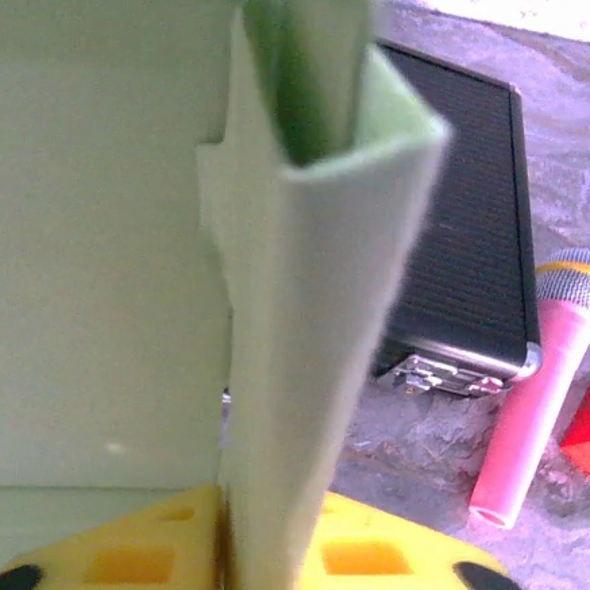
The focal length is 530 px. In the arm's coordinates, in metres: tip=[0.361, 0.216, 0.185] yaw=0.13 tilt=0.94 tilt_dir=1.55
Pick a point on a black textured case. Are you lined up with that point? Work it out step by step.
Black textured case: at (465, 309)
Where the gripper would land if lowered vertically: (178, 556)
Error right in the picture ≈ 0.128 m
Error up in the picture ≈ 0.103 m
Picture right, in the arm's axes = (cos(yaw), sin(yaw)) = (cos(0.13), sin(0.13)) = (0.992, 0.130)
Picture up, in the arm's axes = (-sin(yaw), cos(yaw)) = (-0.130, 0.992)
Move = error right × picture right + error up × picture up = 0.128 × (0.992, 0.130) + 0.103 × (-0.130, 0.992) = (0.114, 0.119) m
Goal = tip + move = (0.361, 0.216) + (0.114, 0.119) = (0.475, 0.335) m
Length of the move = √(0.114² + 0.119²) = 0.165 m
Lined up (within 0.02 m)? 0.165 ≥ 0.02, so no
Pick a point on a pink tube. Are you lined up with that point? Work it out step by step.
Pink tube: at (567, 326)
Where the gripper would land if lowered vertically: (178, 556)
Error right in the picture ≈ 0.213 m
Error up in the picture ≈ 0.115 m
Picture right, in the arm's axes = (cos(yaw), sin(yaw)) = (cos(0.13), sin(0.13)) = (0.992, 0.130)
Picture up, in the arm's axes = (-sin(yaw), cos(yaw)) = (-0.130, 0.992)
Move = error right × picture right + error up × picture up = 0.213 × (0.992, 0.130) + 0.115 × (-0.130, 0.992) = (0.196, 0.142) m
Goal = tip + move = (0.361, 0.216) + (0.196, 0.142) = (0.557, 0.358) m
Length of the move = √(0.196² + 0.142²) = 0.242 m
Lined up (within 0.02 m)? 0.242 ≥ 0.02, so no
